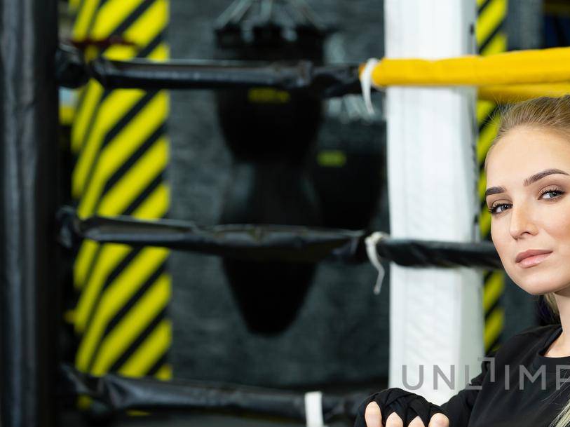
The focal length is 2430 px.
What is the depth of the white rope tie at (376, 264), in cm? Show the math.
Edges: (378, 231), (374, 294)
Actual size: about 10.9 cm
Size in pixels = sqrt((378 - 374)^2 + (294 - 231)^2) = 63 px
Distance = focal length * actual size / size in pixels = 2430 * 10.9 / 63 = 420.4 cm
